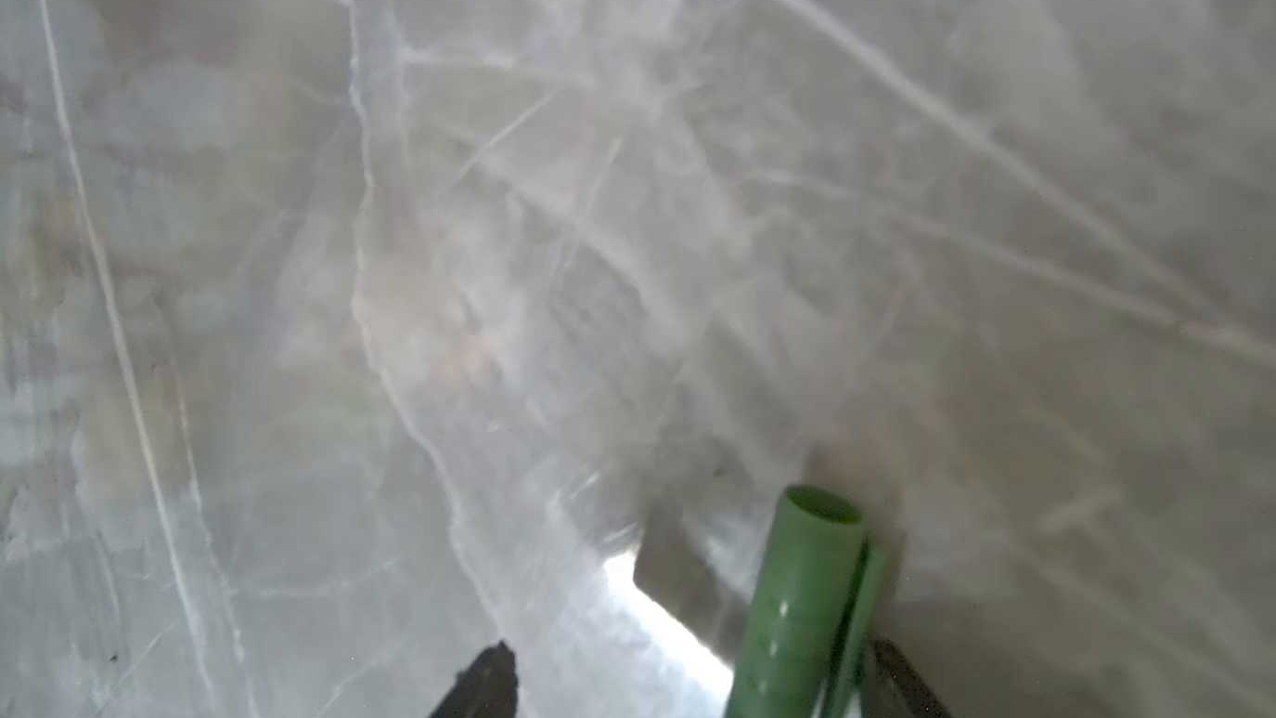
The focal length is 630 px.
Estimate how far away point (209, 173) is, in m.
0.153
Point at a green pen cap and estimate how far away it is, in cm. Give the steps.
Position in the image: (822, 569)
Opposite edges: (735, 671), (849, 701)
Span in pixels = sqrt((849 - 735)^2 + (701 - 671)^2) = 118 px
True span: about 1.8 cm
Depth = focal length * true span / span in pixels = 630 * 1.8 / 118 = 9.6 cm
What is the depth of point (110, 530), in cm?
17.9
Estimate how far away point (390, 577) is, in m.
0.137
